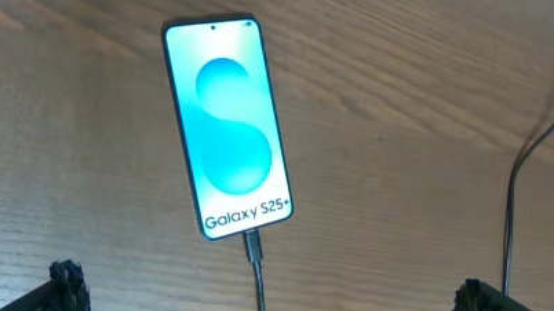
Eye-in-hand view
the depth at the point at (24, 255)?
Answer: About 27.8 centimetres.
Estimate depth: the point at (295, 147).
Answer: About 36.2 centimetres.
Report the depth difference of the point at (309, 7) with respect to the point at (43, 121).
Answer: About 8.5 centimetres.
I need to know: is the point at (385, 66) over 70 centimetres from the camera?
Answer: No.
